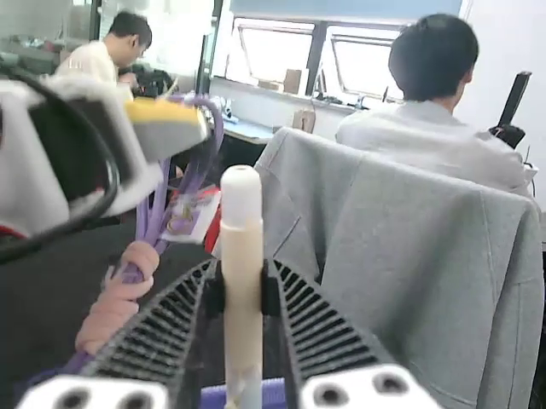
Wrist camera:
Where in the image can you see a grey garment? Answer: (409, 256)
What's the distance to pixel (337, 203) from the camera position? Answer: 67.8 centimetres.
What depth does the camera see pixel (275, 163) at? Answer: 73.7 centimetres.
